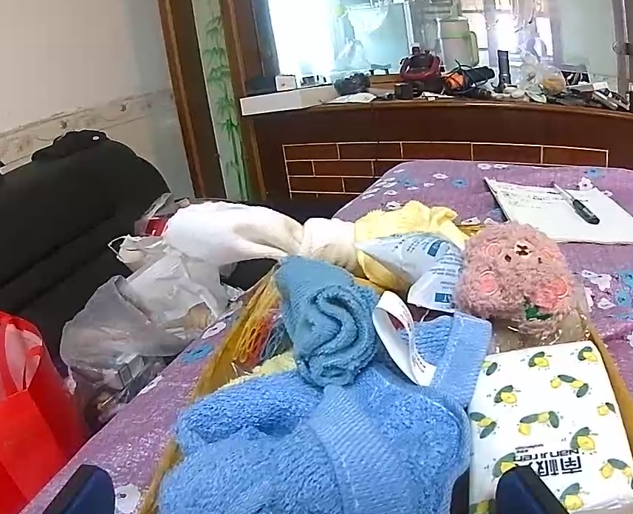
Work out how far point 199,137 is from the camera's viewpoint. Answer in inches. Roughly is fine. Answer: 63 in
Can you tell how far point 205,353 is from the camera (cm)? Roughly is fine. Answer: 30 cm
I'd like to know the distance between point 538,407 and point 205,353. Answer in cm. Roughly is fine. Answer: 22 cm
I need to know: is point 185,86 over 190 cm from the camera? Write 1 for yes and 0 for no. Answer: 0
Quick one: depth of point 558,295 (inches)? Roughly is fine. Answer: 7 in
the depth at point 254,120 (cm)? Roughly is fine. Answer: 143 cm
